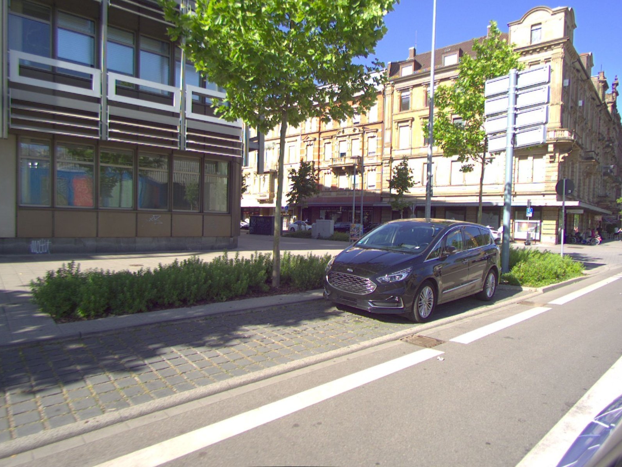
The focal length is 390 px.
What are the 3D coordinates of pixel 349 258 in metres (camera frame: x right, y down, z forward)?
(0.66, 0.41, 6.70)

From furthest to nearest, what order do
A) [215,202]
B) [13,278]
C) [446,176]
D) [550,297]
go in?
1. [446,176]
2. [215,202]
3. [550,297]
4. [13,278]

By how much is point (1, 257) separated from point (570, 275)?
16403mm

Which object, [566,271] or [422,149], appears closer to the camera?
[566,271]

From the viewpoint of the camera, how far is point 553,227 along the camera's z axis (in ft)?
108

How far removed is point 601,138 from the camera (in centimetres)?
4970

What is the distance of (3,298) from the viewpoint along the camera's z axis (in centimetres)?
631

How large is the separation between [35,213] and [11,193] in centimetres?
83

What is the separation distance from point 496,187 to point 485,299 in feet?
101

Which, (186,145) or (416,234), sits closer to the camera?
(416,234)

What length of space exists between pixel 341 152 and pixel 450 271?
4120 centimetres

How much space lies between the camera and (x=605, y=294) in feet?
30.7

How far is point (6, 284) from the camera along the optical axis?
7.29 m

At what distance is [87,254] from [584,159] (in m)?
46.4

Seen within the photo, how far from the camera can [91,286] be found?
5.57 metres

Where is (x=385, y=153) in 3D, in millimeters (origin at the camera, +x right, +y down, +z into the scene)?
(8032, -8433, 42374)

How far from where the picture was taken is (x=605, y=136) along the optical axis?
163 feet

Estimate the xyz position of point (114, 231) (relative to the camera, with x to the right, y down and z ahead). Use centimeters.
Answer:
(-675, -5, 1301)

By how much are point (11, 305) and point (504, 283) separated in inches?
416

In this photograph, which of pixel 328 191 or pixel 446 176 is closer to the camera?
pixel 446 176

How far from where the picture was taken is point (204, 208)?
15.1 m

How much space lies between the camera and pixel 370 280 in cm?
620

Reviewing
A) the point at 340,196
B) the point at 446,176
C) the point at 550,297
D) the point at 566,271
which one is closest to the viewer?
the point at 550,297
